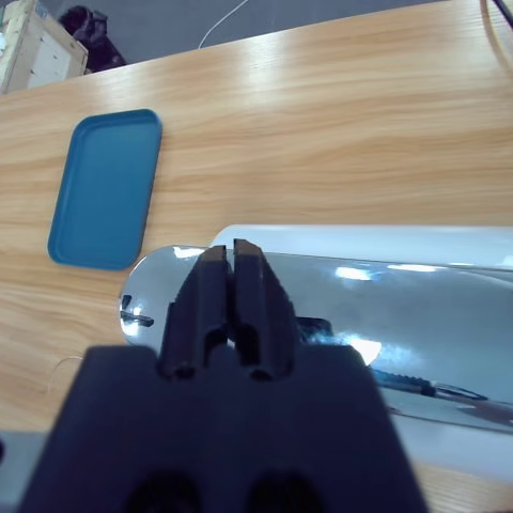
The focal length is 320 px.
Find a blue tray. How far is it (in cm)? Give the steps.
Position in the image: (106, 184)
Opposite edges: (90, 266), (120, 112)
Size in pixels = √((120 - 90)² + (266 - 112)²) = 157 px
True size ≈ 24.0 cm
Distance from the camera = focal length · true size / size in pixels = 320 · 24.0 / 157 = 48.9 cm
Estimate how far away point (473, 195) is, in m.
0.30
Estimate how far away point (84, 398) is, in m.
0.05
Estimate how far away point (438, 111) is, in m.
0.32
